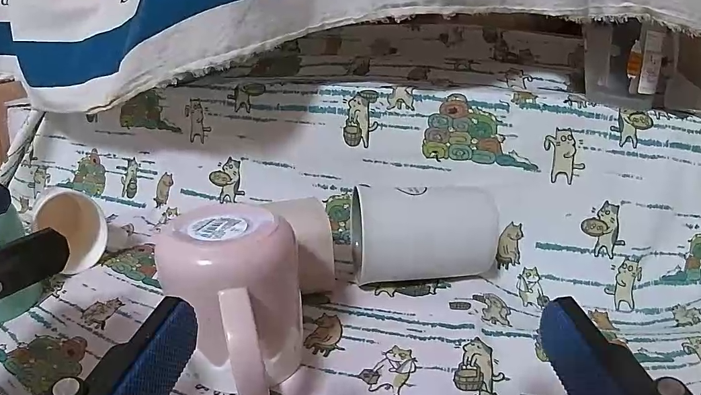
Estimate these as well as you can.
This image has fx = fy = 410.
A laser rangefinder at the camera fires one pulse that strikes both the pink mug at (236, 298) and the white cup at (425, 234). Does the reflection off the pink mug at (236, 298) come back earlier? yes
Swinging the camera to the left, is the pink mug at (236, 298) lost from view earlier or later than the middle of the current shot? later
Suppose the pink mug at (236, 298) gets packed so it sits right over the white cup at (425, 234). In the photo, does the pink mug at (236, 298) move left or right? right
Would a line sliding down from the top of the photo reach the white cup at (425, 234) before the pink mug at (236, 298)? yes
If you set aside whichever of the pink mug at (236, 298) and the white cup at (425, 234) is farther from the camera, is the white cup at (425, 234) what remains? no
